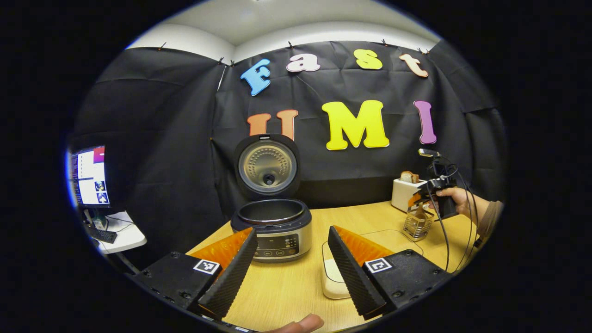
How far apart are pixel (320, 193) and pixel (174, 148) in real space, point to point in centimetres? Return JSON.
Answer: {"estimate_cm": 87.5}
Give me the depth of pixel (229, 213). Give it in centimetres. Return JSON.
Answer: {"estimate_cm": 86.1}
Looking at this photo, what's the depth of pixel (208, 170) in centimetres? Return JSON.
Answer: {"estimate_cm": 81.2}
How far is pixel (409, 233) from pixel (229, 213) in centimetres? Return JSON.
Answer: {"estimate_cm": 98.0}
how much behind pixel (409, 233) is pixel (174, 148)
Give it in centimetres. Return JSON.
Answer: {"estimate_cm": 30.5}
